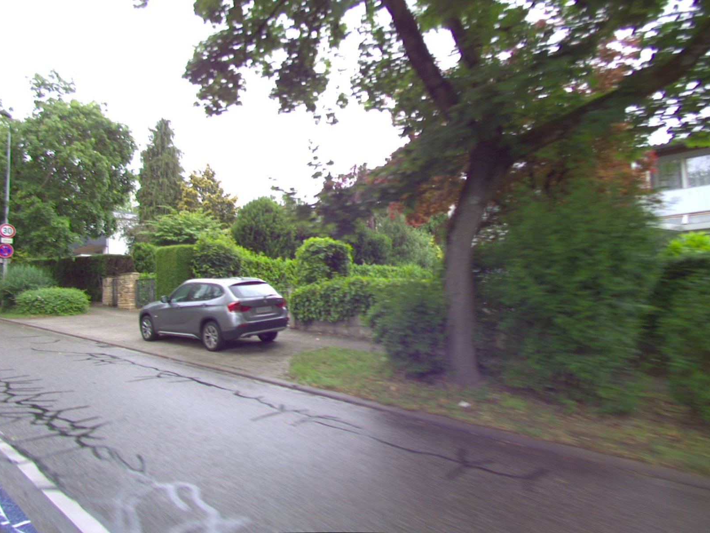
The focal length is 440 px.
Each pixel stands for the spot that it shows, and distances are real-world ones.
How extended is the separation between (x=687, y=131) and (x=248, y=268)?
48.2ft

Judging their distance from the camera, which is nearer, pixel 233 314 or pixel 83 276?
pixel 233 314

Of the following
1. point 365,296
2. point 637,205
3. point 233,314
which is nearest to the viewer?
point 637,205

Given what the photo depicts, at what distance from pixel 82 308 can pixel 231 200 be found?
2484 centimetres

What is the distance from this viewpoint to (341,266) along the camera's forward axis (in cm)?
1359

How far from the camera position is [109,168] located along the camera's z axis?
917 inches

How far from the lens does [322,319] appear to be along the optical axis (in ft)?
39.2

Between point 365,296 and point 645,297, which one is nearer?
point 645,297

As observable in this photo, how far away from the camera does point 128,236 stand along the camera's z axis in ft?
131

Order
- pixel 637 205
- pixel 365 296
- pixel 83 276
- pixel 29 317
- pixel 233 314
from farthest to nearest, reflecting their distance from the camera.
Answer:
pixel 83 276
pixel 29 317
pixel 365 296
pixel 233 314
pixel 637 205

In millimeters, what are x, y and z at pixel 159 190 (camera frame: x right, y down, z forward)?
(-19086, -7188, 42376)

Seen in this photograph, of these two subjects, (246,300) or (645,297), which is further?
(246,300)

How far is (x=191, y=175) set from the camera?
40.5 meters

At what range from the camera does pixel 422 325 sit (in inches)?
238

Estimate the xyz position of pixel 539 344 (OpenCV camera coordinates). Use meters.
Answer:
(3.46, 1.42, 8.51)

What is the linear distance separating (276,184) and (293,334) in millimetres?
5988

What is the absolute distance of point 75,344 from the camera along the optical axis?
1066 centimetres

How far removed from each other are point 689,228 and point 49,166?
26442mm

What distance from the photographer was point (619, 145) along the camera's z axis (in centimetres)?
747

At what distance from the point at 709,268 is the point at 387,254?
2083cm

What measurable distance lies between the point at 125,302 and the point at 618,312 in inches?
787

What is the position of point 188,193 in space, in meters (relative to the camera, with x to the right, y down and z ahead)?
(-15.14, -6.43, 39.54)

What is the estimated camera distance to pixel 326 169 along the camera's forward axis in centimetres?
654
